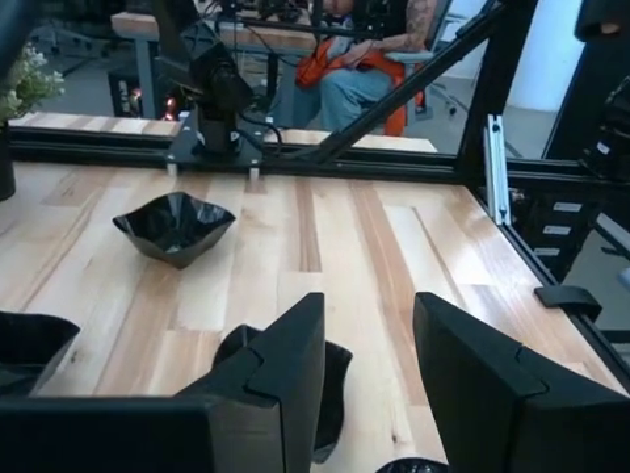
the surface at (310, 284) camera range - 0.390 metres
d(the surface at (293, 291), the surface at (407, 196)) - 0.247 metres
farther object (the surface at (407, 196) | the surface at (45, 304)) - the surface at (407, 196)
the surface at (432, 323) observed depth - 0.090 metres
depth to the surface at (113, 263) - 0.396 metres
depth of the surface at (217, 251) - 0.421 metres
